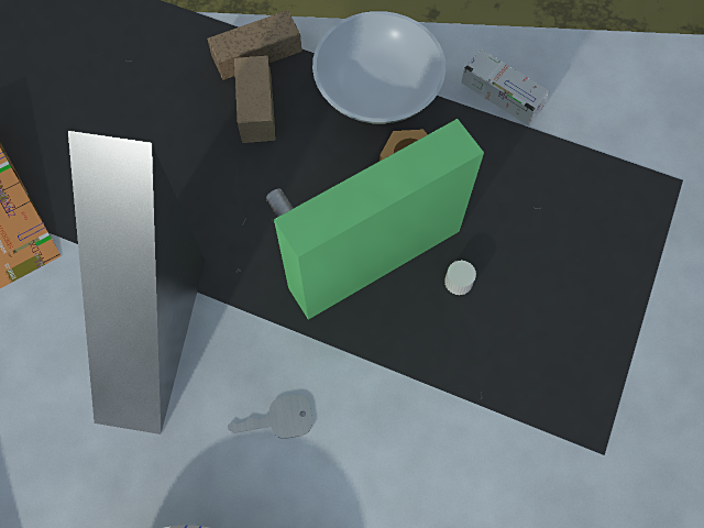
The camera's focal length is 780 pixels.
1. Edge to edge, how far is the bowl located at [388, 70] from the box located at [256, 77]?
3.2 cm.
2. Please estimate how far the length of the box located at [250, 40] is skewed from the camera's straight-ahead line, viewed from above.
66°.
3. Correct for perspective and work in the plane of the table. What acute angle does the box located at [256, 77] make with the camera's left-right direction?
84°.
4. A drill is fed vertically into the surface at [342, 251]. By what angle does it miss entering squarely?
90°.
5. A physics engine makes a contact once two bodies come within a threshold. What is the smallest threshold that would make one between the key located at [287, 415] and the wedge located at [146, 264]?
4.2 cm.
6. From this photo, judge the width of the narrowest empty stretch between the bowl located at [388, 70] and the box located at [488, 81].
1.7 cm.
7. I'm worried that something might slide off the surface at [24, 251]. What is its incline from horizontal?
12°.
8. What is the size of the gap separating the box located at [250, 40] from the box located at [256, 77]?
0.5 cm.
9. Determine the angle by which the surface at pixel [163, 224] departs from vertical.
0°.
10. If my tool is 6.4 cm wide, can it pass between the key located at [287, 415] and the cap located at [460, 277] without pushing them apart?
Yes.
